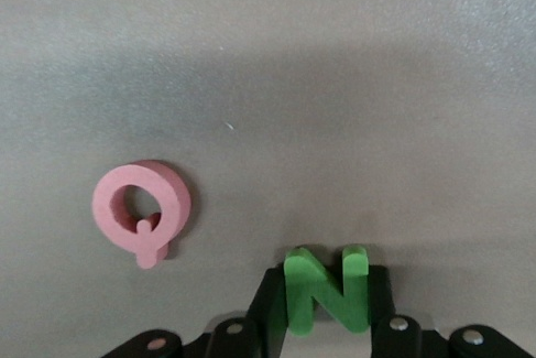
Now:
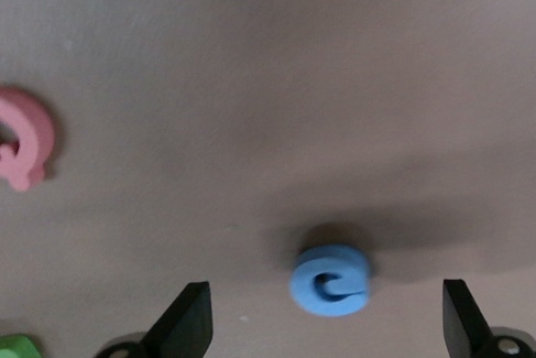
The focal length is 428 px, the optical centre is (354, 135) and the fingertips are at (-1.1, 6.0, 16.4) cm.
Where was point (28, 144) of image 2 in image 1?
[169, 216]
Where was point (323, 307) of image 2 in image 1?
out of view
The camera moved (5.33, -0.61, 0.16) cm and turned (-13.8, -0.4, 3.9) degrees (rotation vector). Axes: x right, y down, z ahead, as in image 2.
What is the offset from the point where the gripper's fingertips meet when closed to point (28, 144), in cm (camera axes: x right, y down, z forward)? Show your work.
Same point in image 1: (169, 216)
Lens distortion: small
Without the rotation = (169, 216) rotated by (13.8, 0.4, -3.9) degrees = (178, 124)
Disparity in x = 178 − 28 = 150 px
Pixels from centre = 178 − 354 = -176 px
Depth = (focal length × move right − pixels from centre × move ahead) ÷ disparity = (428 × 5.33 − (-176) × 0.16) ÷ 150 = (2281.24 − (-28.16)) ÷ 150 = 2309.4 ÷ 150 = 15.4 cm
Right of the camera ≈ -11.9 cm
Down from the camera ≈ 0.4 cm
Offset = (right, down, depth) − fingertips = (-11.9, 0.4, 15.4) − (-1.1, 6.0, 16.4) = (-10.8, -5.6, -1.0) cm
Is that point where the fingertips would close? no
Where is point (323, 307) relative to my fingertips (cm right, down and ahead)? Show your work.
Same point in image 1: out of view, so can't triangulate
Depth ≈ 17.1 cm
Right of the camera = (x − centre x) × depth ÷ focal length = (323 − 354) × 17.1 ÷ 428 = -1.2 cm
Down from the camera = (y − centre y) × depth ÷ focal length = (307 − 135) × 17.1 ÷ 428 = 6.9 cm
Offset = (right, down, depth) − fingertips = (-1.2, 6.9, 17.1) − (-1.1, 6.0, 16.4) = (-0.1, 0.9, 0.7) cm
Is that point where the fingertips would close? maybe
